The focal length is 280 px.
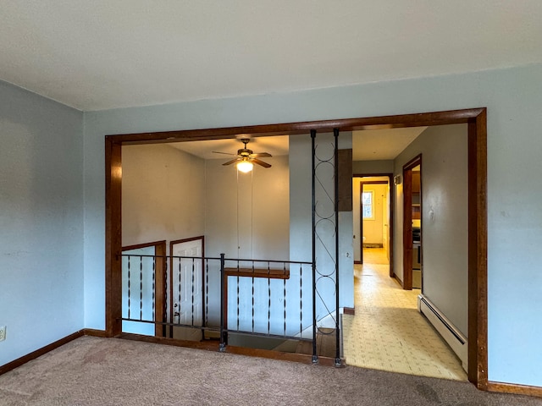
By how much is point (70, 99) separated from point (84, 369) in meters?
2.23

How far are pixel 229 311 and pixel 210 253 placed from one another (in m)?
1.51

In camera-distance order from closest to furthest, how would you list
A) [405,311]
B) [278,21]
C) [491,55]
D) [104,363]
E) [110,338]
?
[278,21]
[491,55]
[104,363]
[110,338]
[405,311]

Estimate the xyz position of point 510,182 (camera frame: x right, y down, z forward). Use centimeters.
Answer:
(161, -14, 187)

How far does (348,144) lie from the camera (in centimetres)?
324

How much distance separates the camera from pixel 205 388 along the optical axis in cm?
190

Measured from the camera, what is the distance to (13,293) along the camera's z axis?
215cm

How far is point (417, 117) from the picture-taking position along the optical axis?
2.01 metres

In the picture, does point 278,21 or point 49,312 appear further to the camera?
point 49,312

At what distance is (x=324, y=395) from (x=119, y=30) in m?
2.49

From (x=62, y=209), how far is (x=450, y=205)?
142 inches

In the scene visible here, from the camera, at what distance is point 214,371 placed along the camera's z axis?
2098 mm

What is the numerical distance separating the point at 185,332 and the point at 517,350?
4.45 meters

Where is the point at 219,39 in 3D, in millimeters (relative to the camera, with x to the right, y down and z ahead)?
(-289, -925, 1570)

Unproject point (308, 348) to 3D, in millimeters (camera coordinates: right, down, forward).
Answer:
(386, 1496, 2850)

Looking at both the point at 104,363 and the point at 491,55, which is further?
the point at 104,363

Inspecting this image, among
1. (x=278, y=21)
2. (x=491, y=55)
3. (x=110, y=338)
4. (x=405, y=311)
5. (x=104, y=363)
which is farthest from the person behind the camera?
(x=405, y=311)

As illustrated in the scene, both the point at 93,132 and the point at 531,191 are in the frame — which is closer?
the point at 531,191

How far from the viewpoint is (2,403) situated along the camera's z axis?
175 cm

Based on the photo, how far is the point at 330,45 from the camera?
5.35 feet

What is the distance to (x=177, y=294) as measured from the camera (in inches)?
185

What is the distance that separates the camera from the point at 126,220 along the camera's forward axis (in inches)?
143

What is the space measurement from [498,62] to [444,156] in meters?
1.08
